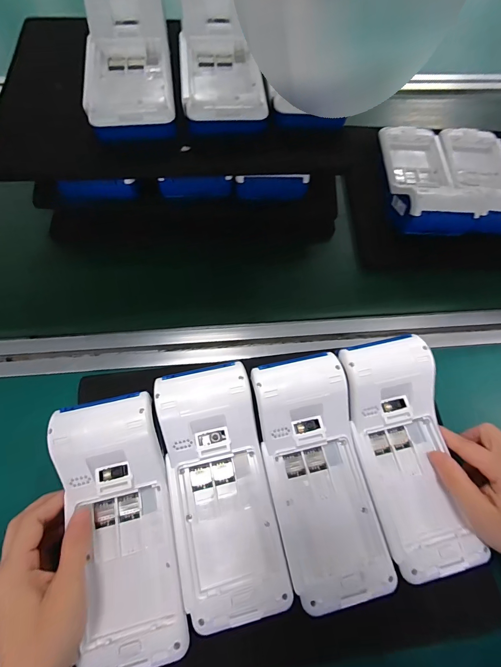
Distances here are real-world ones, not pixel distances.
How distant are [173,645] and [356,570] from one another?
0.14m

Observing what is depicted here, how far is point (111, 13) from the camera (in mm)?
332

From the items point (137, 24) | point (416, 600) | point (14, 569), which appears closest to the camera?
point (14, 569)

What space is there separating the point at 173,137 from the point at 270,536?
361 mm

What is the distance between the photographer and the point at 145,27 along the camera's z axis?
341 mm

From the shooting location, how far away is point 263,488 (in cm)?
27.9

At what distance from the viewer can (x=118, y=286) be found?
1.403ft

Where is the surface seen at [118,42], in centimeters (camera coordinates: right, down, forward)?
(-13.5, -29.9, 34.2)

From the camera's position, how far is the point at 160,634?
23.6cm

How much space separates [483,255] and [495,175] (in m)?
0.13

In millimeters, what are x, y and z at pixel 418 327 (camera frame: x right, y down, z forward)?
(202, -7, 401)

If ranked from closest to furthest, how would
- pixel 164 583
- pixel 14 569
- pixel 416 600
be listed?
pixel 14 569 → pixel 164 583 → pixel 416 600

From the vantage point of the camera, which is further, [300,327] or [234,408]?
[300,327]

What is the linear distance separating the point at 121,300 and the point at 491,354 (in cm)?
76.7

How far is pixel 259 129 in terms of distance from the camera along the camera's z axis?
0.32 metres

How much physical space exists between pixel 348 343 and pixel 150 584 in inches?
11.20

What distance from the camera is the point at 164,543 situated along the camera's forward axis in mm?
259

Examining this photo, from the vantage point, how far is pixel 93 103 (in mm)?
302

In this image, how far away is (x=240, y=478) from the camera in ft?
0.95

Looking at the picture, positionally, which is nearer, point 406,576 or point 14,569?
point 14,569

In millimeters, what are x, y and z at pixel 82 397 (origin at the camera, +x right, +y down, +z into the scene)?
(-161, 62, 318)

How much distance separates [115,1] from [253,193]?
0.23 metres
